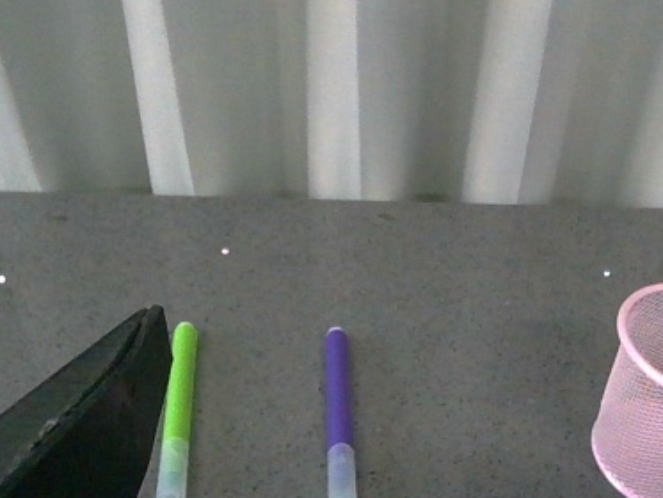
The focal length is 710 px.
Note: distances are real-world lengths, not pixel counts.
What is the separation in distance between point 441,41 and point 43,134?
14.22 inches

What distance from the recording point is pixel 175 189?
660mm

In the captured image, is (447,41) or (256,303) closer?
(256,303)

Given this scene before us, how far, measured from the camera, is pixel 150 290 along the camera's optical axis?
550mm

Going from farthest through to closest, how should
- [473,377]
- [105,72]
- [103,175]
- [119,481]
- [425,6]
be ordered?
[103,175] > [105,72] > [425,6] > [473,377] > [119,481]

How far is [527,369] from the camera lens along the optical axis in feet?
1.582

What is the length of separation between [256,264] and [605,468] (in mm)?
298

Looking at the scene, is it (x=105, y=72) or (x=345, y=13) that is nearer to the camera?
(x=345, y=13)

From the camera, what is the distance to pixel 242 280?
0.560m

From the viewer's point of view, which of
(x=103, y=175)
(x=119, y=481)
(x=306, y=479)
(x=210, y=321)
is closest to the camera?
(x=119, y=481)

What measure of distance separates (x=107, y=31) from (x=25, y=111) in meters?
0.098

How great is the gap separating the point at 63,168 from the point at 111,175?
4.6 cm

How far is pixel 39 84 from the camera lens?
0.620m

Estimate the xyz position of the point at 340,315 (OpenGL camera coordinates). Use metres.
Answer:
(0.007, -0.048, -0.527)

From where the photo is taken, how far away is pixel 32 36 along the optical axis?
596 mm

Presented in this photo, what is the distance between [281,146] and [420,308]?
23.9 cm

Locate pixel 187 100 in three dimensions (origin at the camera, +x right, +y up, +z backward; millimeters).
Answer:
(-120, 124, -595)

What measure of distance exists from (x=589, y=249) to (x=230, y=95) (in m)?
0.339

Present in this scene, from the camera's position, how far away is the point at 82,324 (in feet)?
1.706

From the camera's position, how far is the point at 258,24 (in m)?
0.605

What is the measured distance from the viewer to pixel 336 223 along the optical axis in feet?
2.055

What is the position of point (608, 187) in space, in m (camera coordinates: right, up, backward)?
(0.277, 0.061, -0.688)
